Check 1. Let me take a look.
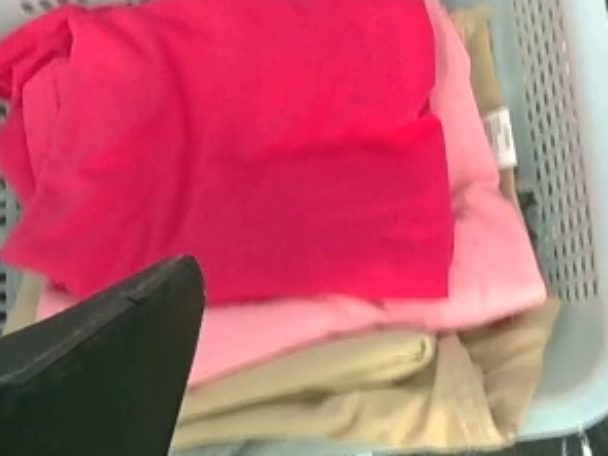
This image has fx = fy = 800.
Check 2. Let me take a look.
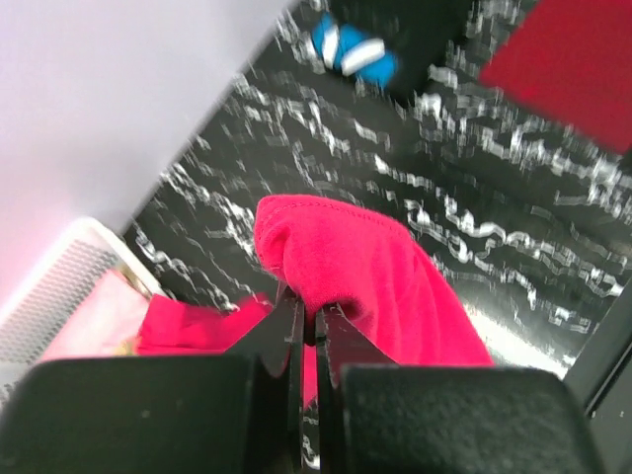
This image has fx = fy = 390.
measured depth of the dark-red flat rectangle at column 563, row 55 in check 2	56.0 centimetres
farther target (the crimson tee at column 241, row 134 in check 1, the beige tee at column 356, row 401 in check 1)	the crimson tee
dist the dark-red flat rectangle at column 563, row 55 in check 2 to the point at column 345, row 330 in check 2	65.6 centimetres
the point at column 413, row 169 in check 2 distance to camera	58.4 centimetres
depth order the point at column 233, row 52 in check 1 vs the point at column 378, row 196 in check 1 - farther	the point at column 233, row 52 in check 1
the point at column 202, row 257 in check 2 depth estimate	65.2 centimetres
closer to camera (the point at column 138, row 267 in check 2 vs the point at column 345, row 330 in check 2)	the point at column 345, row 330 in check 2
